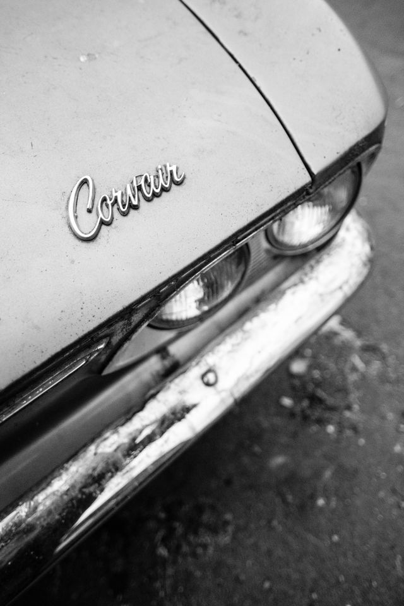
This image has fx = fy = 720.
Is the distance from the camera to point <251, 21> smaller than the distance from the camera to the corvair script badge?
A) No
B) Yes
Answer: A
Check which of point <14, 295> and the chrome headlight bezel near <308, 201> is farther from the camera.
A) point <14, 295>
B) the chrome headlight bezel near <308, 201>
Answer: B
Is the headlight lens near <203, 293> out past 1800 mm from the camera?
A) No
B) Yes
Answer: A
Depth estimate for point <50, 440>, please.
A) 857 mm
B) 1229 mm
Answer: A
